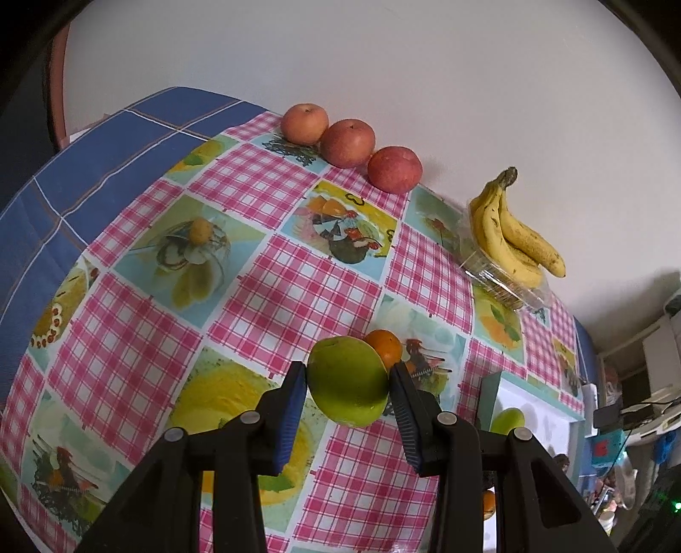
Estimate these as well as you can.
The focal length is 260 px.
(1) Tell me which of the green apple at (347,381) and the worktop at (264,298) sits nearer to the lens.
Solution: The green apple
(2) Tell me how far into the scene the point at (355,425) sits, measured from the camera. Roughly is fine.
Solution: 113 mm
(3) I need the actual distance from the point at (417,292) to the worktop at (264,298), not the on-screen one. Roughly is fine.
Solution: 161 mm
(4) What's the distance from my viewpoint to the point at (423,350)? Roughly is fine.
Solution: 254 mm
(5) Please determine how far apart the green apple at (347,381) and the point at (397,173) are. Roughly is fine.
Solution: 304 mm
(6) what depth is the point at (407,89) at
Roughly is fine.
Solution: 297 mm
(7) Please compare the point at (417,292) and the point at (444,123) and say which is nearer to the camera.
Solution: The point at (417,292)
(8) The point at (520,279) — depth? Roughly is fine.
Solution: 295 mm
